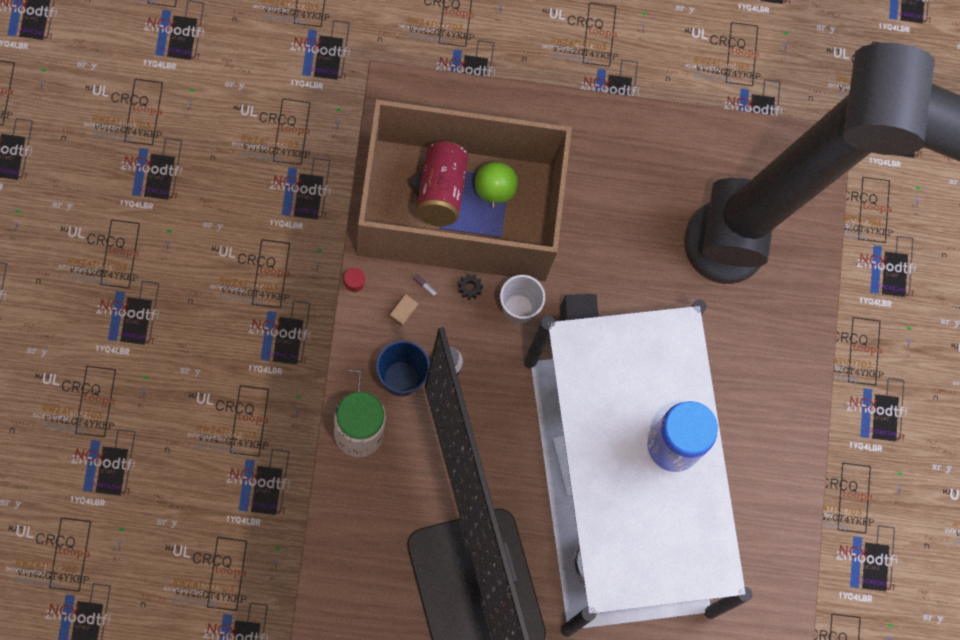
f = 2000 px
the jar at pixel <682, 436>–the cup at pixel <522, 298> distance	0.53 meters
viewer distance to the can at pixel <442, 184>	3.05 meters
estimated depth of the gear at pixel <470, 281>	3.13 meters
viewer distance to the cup at pixel <522, 298>	3.14 meters
camera distance the spot at <7, 436> minus the jar at pixel <682, 436>	1.11 meters
camera-to-spot at <399, 341> distance	3.03 meters
the spot at <57, 194> depth estimate	3.93 meters
